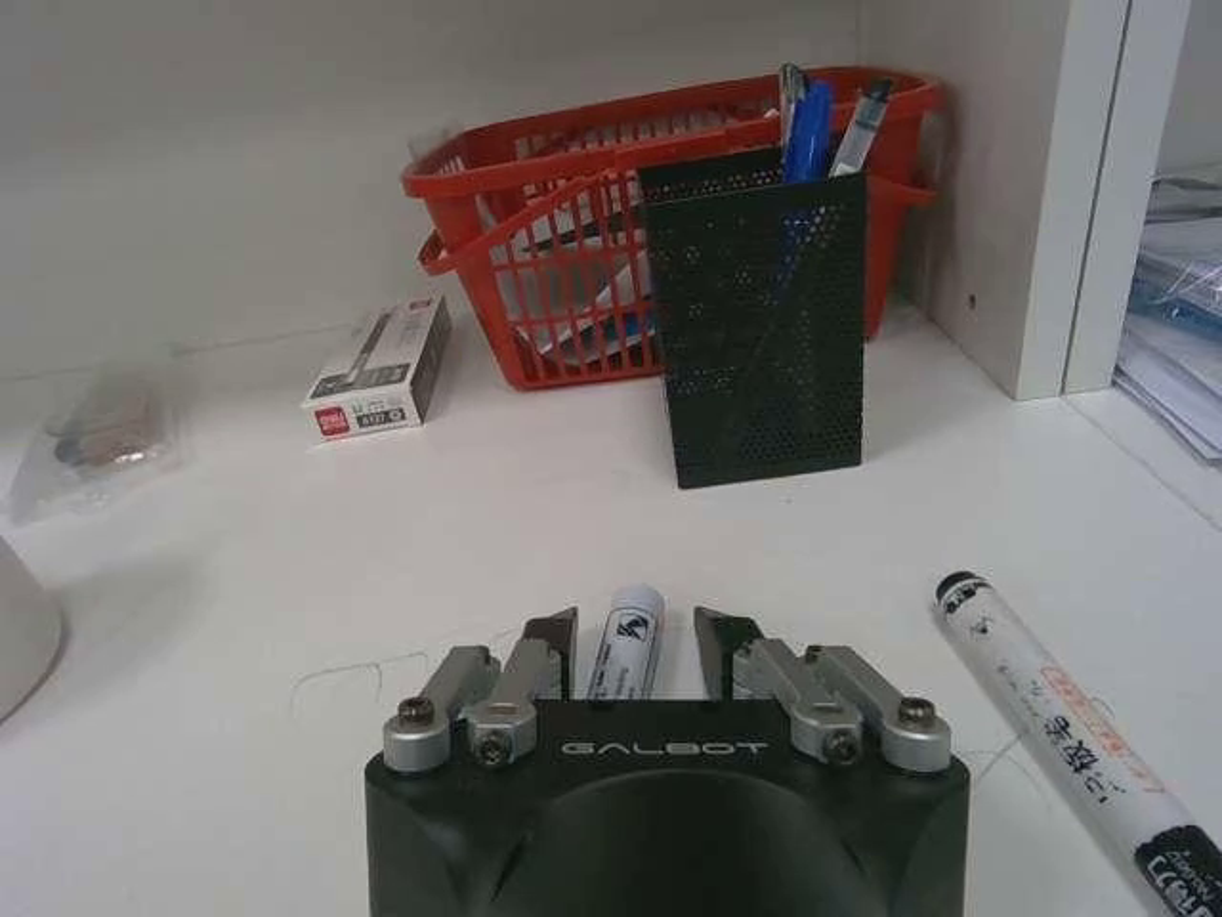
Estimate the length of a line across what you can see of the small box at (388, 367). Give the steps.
Real size ≈ 7.0 cm
Opposite edges: (314, 381), (439, 358)
Apparent size = √((439 - 314)² + (381 - 358)²) = 127 px
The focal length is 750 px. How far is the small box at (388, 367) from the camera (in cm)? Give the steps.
Depth = focal length · real size / apparent size = 750 · 7.0 / 127 = 41.3 cm
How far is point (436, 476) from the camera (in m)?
0.335
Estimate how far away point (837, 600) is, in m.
0.228
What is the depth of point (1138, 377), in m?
0.295
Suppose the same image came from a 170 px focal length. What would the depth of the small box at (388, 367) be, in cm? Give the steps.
Depth = focal length · real size / apparent size = 170 · 7.0 / 127 = 9.4 cm
